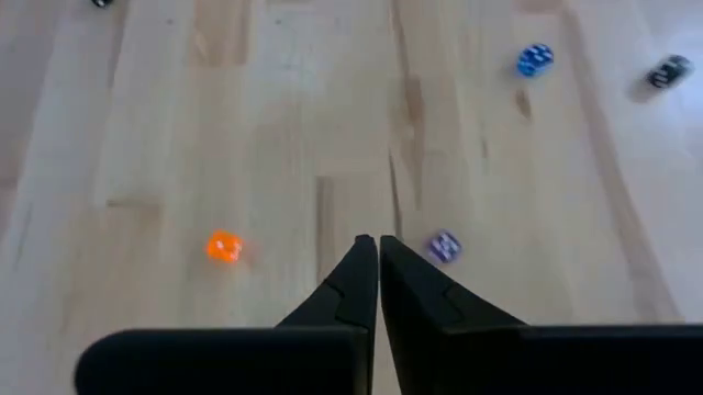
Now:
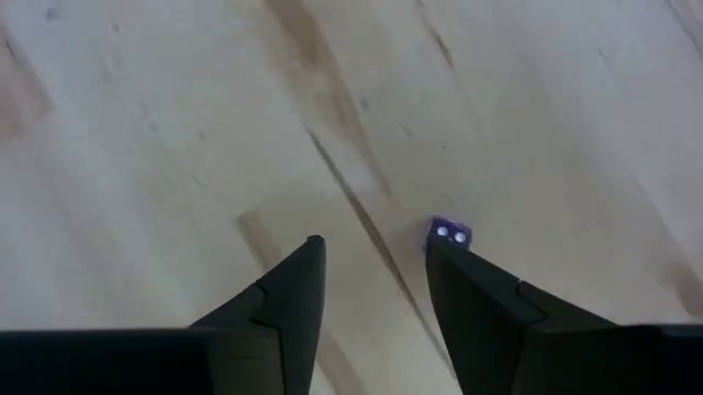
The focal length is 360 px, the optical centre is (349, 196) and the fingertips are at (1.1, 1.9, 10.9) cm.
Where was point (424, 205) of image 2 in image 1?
[438, 220]
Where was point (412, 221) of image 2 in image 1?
[426, 233]
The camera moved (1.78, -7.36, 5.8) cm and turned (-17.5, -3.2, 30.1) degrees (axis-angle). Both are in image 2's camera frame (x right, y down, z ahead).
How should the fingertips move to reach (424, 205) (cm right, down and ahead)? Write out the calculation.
Same point in image 1: (438, 220)
Lens distortion: small
With the camera's turn undone = (438, 220) rotated by (17.5, 3.2, -30.1) degrees = (434, 56)
Parallax in y = 56 - 205 = -149 px
Pixels from centre = 56 - 196 = -140 px
Depth = (focal length × move down - pixels from centre × move ahead) / parallax = (360 × (-7.36) - (-140) × 5.8) / (-149) = (-2649.6 - (-812)) / (-149) = -1837.6 / (-149) = 12.3 cm
Right of the camera = (x - centre x) × depth / focal length = (424 - 349) × 12.3 / 360 = 2.6 cm
Down from the camera = (y - centre y) × depth / focal length = (205 - 196) × 12.3 / 360 = 0.3 cm
Offset = (right, down, depth) - fingertips = (2.6, 0.3, 12.3) - (1.1, 1.9, 10.9) = (1.5, -1.6, 1.4) cm
Would closing now pinch that exact spot? no
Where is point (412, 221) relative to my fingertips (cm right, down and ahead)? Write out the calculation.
Same point in image 1: (426, 233)
Lens distortion: small
With the camera's turn undone = (426, 233) rotated by (17.5, 3.2, -30.1) degrees = (429, 75)
Parallax in y = 75 - 221 = -146 px
Pixels from centre = 75 - 196 = -121 px
Depth = (focal length × move down - pixels from centre × move ahead) / parallax = (360 × (-7.36) - (-121) × 5.8) / (-146) = (-2649.6 - (-701.8)) / (-146) = -1947.8 / (-146) = 13.3 cm
Right of the camera = (x - centre x) × depth / focal length = (412 - 349) × 13.3 / 360 = 2.3 cm
Down from the camera = (y - centre y) × depth / focal length = (221 - 196) × 13.3 / 360 = 0.9 cm
Offset = (right, down, depth) - fingertips = (2.3, 0.9, 13.3) - (1.1, 1.9, 10.9) = (1.2, -1.0, 2.4) cm
Would closing now pinch that exact spot? no
